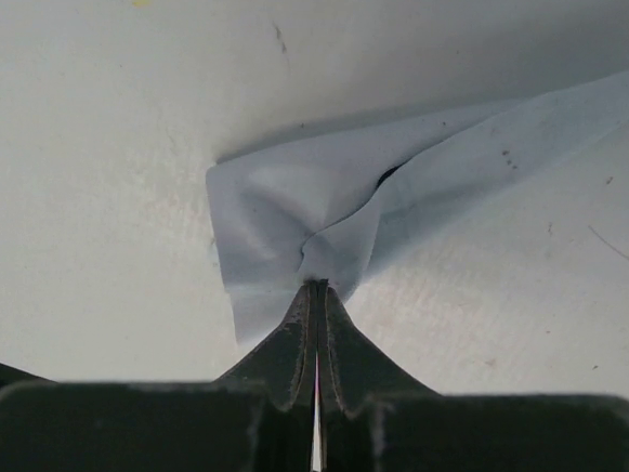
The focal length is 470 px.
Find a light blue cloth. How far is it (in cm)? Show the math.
Pixel: (313, 222)
Opposite edges: (218, 258), (622, 124)
Apparent size = sqrt((622 - 218)^2 + (258 - 124)^2) = 426 px
Real size: about 13.4 cm
Distance from the camera = focal length * real size / apparent size = 470 * 13.4 / 426 = 14.8 cm
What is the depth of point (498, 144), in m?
0.138
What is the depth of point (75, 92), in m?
0.151
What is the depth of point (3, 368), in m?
0.211
